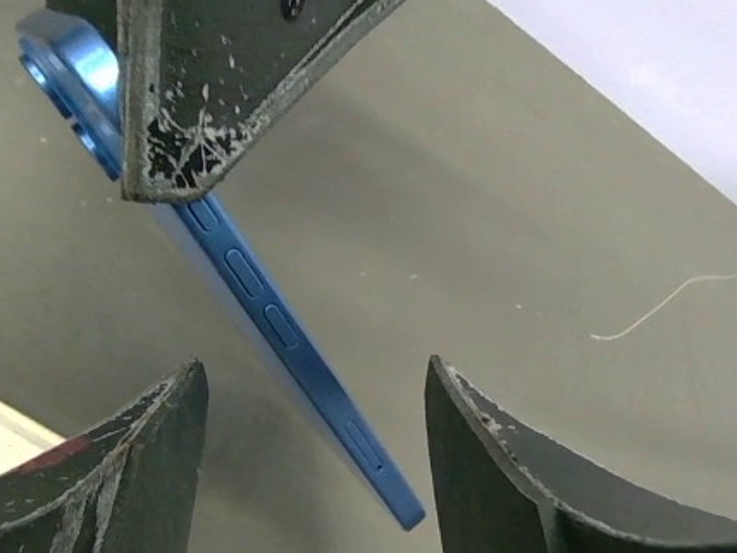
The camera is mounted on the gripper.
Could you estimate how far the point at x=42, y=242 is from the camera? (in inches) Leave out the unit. 8.0
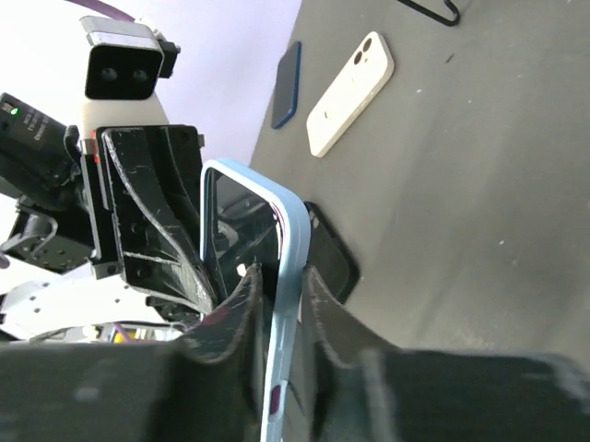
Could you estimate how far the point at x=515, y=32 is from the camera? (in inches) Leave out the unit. 10.2
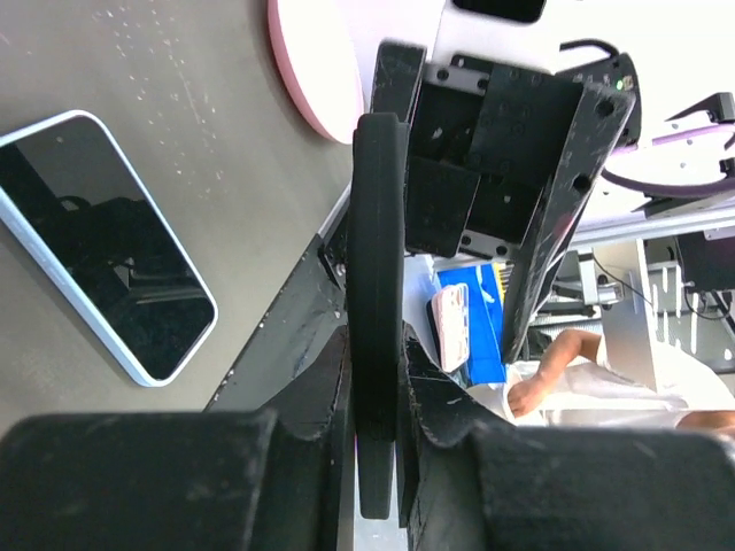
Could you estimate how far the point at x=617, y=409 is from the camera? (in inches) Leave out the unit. 42.1
